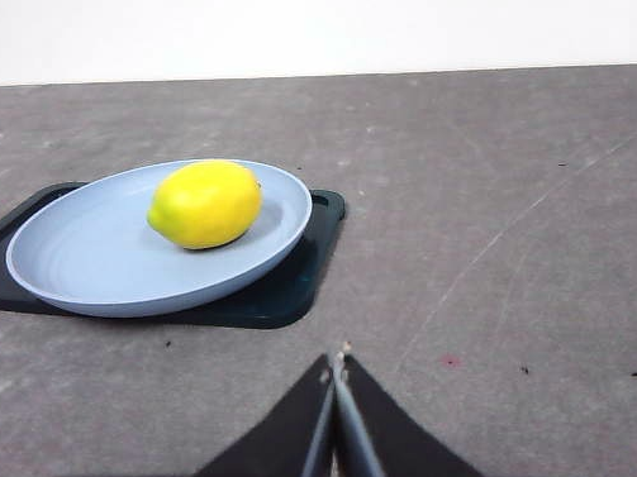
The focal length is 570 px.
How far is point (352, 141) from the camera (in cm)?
56.3
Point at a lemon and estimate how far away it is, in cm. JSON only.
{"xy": [205, 204], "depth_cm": 36.1}
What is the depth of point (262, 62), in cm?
76.4
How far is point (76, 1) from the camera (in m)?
0.76
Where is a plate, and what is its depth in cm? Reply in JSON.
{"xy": [88, 253], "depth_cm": 39.8}
